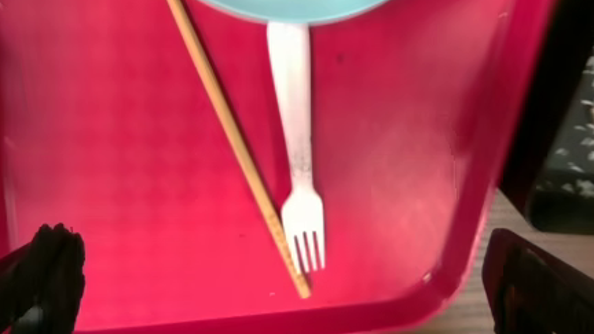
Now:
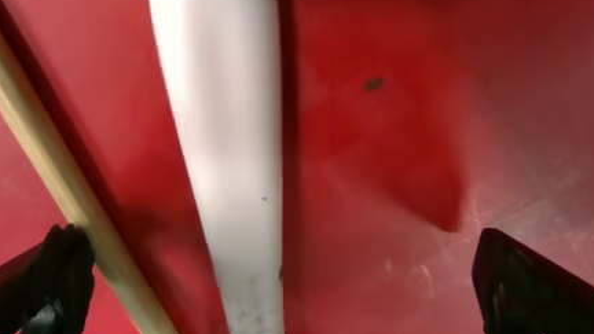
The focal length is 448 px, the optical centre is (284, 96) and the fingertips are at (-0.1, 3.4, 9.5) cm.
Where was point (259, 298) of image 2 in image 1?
[302, 148]
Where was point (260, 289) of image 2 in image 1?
[303, 144]
